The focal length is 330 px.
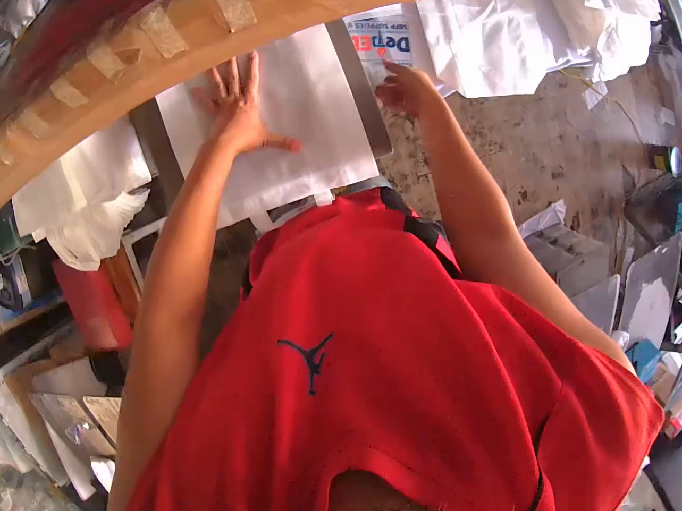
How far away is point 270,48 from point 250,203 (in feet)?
0.83

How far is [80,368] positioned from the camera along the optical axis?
1.12 m

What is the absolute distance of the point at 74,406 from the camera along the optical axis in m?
0.79

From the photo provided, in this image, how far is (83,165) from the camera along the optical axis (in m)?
0.44

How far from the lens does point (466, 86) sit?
1.827 feet

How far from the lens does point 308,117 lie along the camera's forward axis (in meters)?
0.47

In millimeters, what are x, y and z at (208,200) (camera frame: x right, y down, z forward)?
(-162, -66, 376)

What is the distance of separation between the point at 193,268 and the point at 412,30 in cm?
58.3

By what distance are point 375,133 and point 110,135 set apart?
1.669 ft

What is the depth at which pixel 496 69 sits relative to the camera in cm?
54.6

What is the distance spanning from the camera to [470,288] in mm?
254

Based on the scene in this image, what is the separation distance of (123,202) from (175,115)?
292mm

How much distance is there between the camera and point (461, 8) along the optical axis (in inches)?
19.18

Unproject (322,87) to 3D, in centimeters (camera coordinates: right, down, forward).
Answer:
(-2.3, -25.4, 45.2)

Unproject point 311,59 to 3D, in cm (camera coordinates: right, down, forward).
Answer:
(-3.7, -29.6, 43.4)

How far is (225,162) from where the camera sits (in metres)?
0.39
